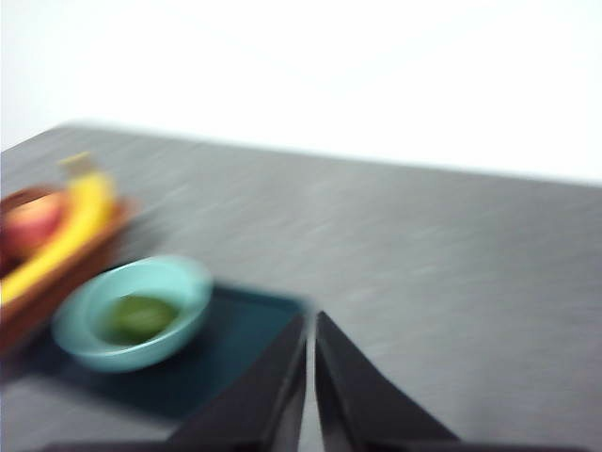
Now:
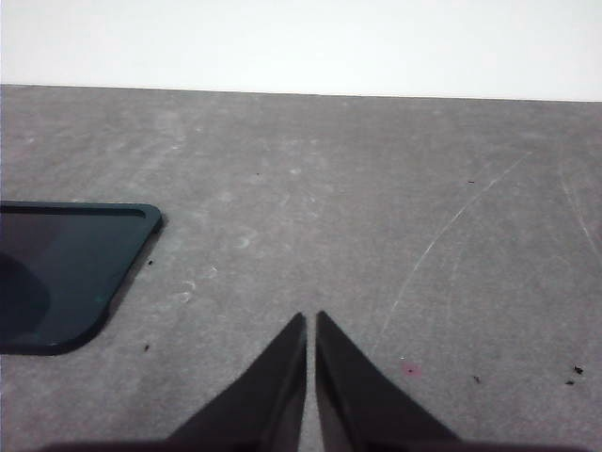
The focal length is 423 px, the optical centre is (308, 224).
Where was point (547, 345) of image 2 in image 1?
out of view
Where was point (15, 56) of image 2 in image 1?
[197, 116]
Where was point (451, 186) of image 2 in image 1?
[585, 311]
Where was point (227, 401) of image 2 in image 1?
on the gripper
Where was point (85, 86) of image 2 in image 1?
[249, 143]
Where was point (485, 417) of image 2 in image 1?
out of view
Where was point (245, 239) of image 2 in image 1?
[382, 346]
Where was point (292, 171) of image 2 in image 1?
[426, 269]
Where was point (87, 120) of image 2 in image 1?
[253, 185]
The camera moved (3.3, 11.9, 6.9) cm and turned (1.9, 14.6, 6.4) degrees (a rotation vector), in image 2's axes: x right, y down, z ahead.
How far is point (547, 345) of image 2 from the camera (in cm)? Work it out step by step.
Same point in image 1: out of view, so can't triangulate
Depth by eye ≈ 26.5 cm
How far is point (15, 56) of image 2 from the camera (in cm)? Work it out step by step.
Same point in image 1: (197, 116)
Lens distortion: small
With the camera's turn undone = (197, 116) rotated by (-1.9, -14.6, -6.4) degrees = (60, 140)
Shift in y = 140 - 56 = 84 px
Pixels from centre = 140 - 224 = -84 px
Depth = (focal length * move down - pixels from centre * move ahead) / shift = (423 * 11.9 - (-84) * 6.9) / 84 = (5033.7 - (-579.6)) / 84 = 5613.3 / 84 = 66.8 cm
